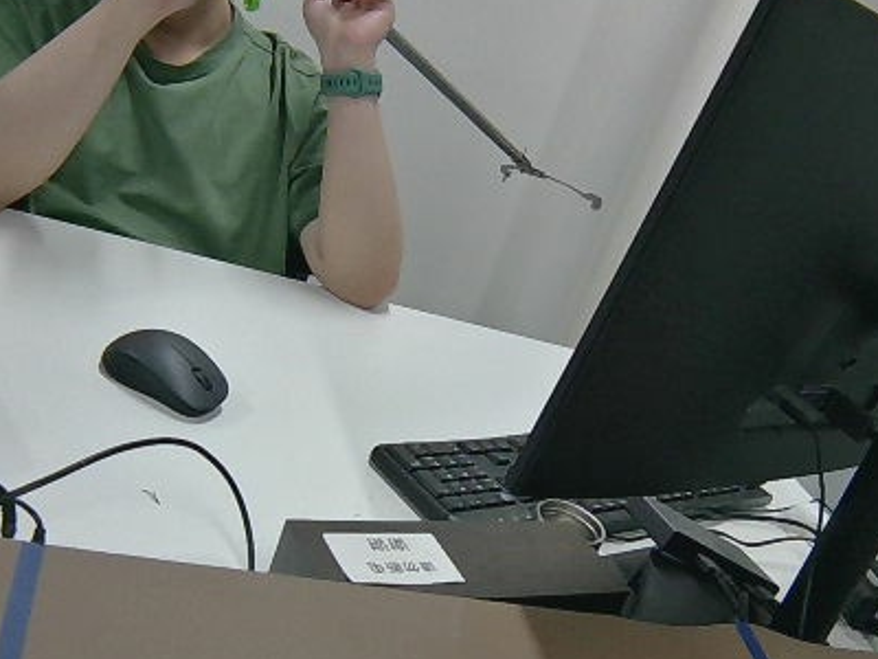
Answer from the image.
longest dimension the mouse
In m, please.
=> Looks like 0.099 metres.
